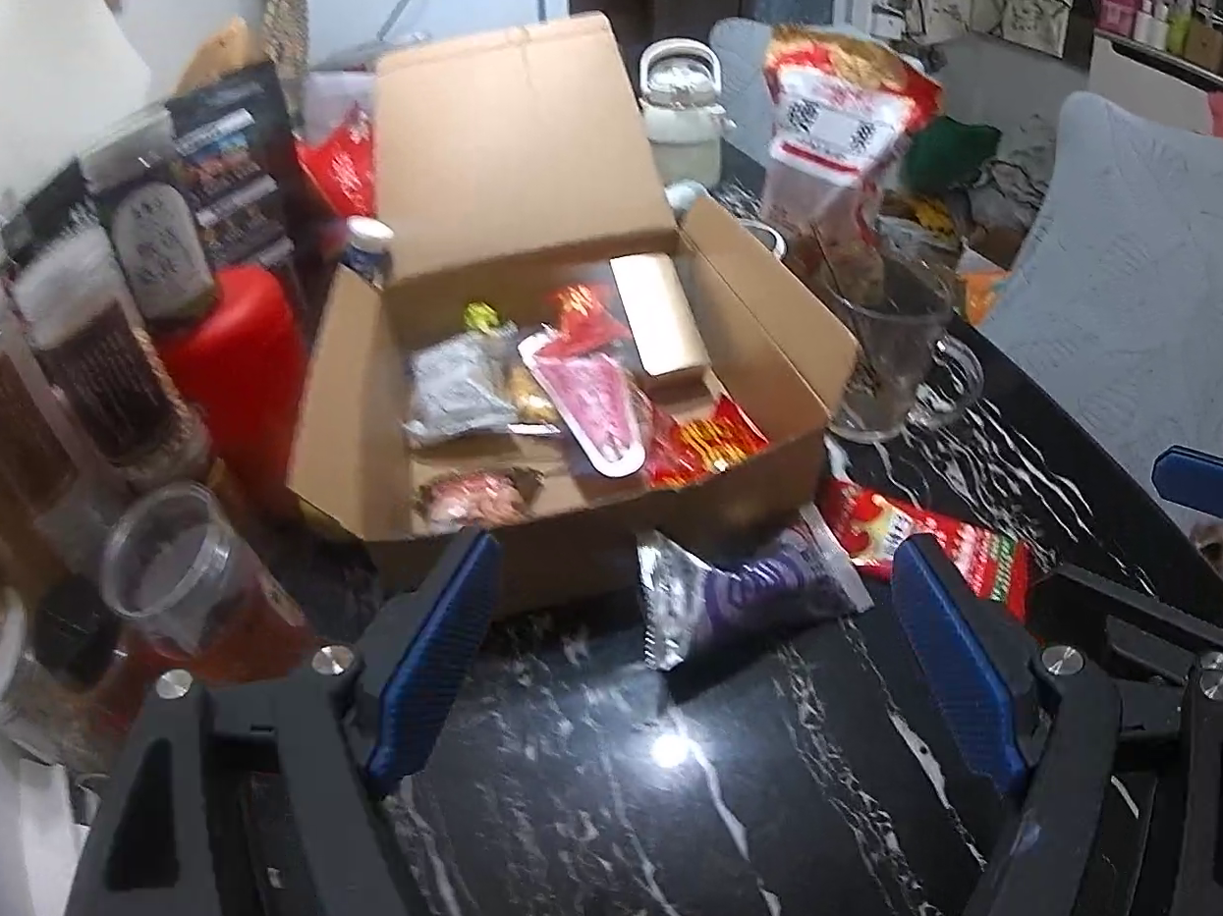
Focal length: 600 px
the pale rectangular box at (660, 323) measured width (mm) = 44
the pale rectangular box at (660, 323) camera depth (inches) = 16.6
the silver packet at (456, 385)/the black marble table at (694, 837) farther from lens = silver packet
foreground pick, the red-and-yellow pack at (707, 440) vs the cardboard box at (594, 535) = cardboard box
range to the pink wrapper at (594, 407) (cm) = 35.7
